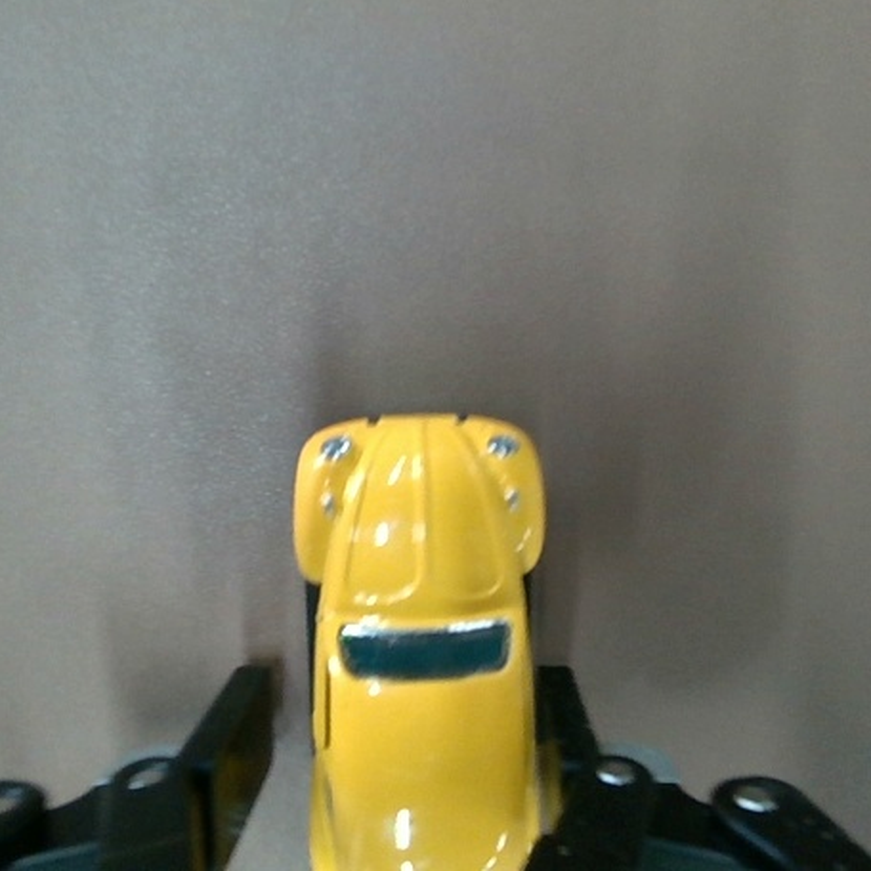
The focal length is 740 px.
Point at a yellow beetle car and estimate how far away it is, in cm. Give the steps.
Pixel: (419, 509)
Edge pixels: (315, 644), (527, 641)
Apparent size = √((527 − 315)² + (644 − 641)²) = 212 px
Physical size ≈ 3.5 cm
Depth = focal length × physical size ÷ apparent size = 740 × 3.5 ÷ 212 = 12.2 cm
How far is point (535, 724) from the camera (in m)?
0.141
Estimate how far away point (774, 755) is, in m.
0.164
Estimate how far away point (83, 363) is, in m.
0.143
